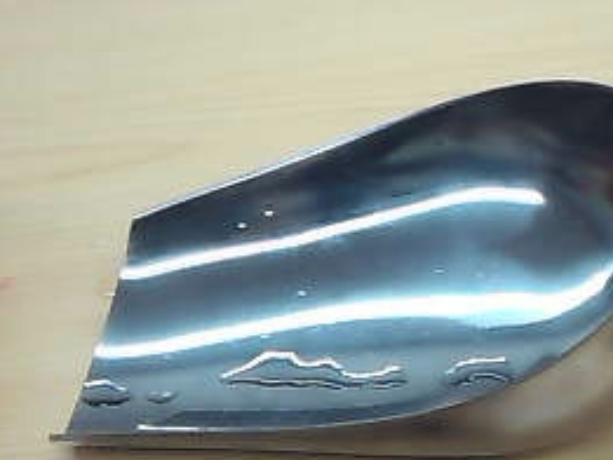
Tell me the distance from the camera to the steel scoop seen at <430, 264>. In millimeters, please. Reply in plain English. Estimated at 290 mm.
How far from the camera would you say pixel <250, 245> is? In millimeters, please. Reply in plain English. 305 mm, roughly.
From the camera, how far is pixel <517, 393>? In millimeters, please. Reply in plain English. 220 mm or so.
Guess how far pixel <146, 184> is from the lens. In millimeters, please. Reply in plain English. It's about 387 mm away.
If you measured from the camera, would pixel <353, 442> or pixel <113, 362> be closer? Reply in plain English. Should be pixel <353, 442>.
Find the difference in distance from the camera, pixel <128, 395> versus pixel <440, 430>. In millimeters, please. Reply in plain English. Approximately 60 mm.
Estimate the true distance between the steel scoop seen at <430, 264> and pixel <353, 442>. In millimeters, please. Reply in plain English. approx 61 mm
